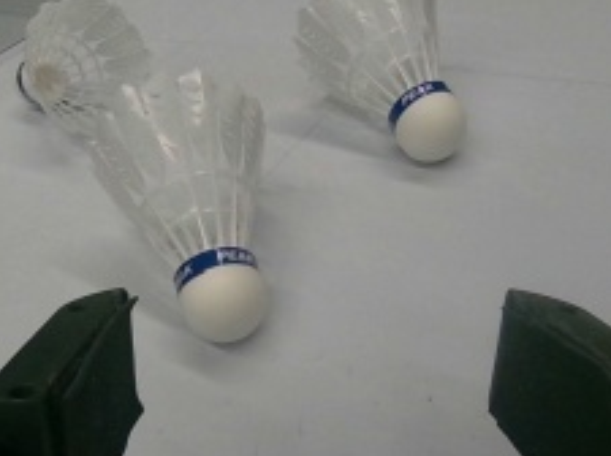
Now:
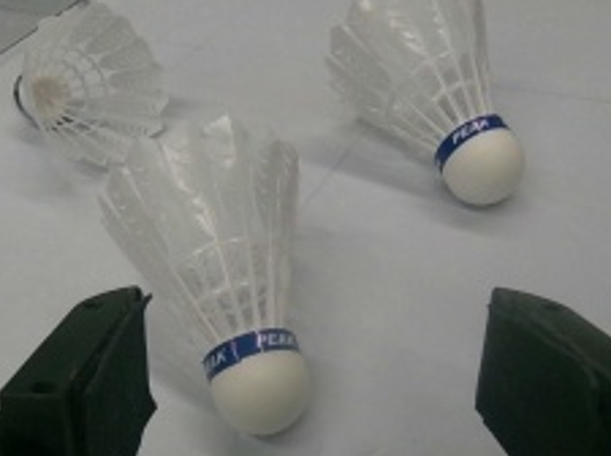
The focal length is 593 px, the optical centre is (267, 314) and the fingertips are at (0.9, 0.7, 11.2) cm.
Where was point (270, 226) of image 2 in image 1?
[234, 165]
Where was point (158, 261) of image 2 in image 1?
[137, 193]
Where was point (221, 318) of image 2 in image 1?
[189, 239]
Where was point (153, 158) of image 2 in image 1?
[132, 103]
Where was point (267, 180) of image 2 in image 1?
[232, 125]
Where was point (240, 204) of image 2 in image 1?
[207, 144]
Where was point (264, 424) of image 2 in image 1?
[226, 331]
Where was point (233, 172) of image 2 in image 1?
[202, 116]
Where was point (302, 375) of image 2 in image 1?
[259, 290]
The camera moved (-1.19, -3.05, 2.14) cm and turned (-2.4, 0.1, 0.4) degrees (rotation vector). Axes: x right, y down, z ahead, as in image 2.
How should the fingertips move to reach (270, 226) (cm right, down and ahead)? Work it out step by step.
Same point in image 1: (234, 165)
Lens distortion: small
With the camera's turn undone = (234, 165) rotated by (2.4, -0.1, -0.4) degrees = (231, 139)
Parallax in y = 139 − 226 = -87 px
Pixels from centre = 139 − 314 = -175 px
Depth = (focal length × move down − pixels from centre × move ahead) ÷ parallax = (593 × (-3.05) − (-175) × 2.14) ÷ (-87) = (-1808.65 − (-374.5)) ÷ (-87) = -1434.15 ÷ (-87) = 16.5 cm
Right of the camera = (x − centre x) × depth ÷ focal length = (270 − 267) × 16.5 ÷ 593 = 0.1 cm
Down from the camera = (y − centre y) × depth ÷ focal length = (226 − 314) × 16.5 ÷ 593 = -2.4 cm
From the fingertips = (right, down, depth) − fingertips = (0.1, -2.4, 16.5) − (0.9, 0.7, 11.2) = (-0.8, -3.1, 5.3) cm
Between the fingers? no
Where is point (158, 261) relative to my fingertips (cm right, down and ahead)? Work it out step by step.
Same point in image 1: (137, 193)
Lens distortion: small
With the camera's turn undone = (137, 193) rotated by (2.4, -0.1, -0.4) degrees = (134, 168)
Parallax in y = 168 − 261 = -93 px
Pixels from centre = 168 − 314 = -146 px
Depth = (focal length × move down − pixels from centre × move ahead) ÷ parallax = (593 × (-3.05) − (-146) × 2.14) ÷ (-93) = (-1808.65 − (-312.44)) ÷ (-93) = -1496.21 ÷ (-93) = 16.1 cm
Right of the camera = (x − centre x) × depth ÷ focal length = (158 − 267) × 16.1 ÷ 593 = -3.0 cm
Down from the camera = (y − centre y) × depth ÷ focal length = (261 − 314) × 16.1 ÷ 593 = -1.4 cm
From the fingertips = (right, down, depth) − fingertips = (-3.0, -1.4, 16.1) − (0.9, 0.7, 11.2) = (-3.9, -2.1, 4.9) cm
Between the fingers? no
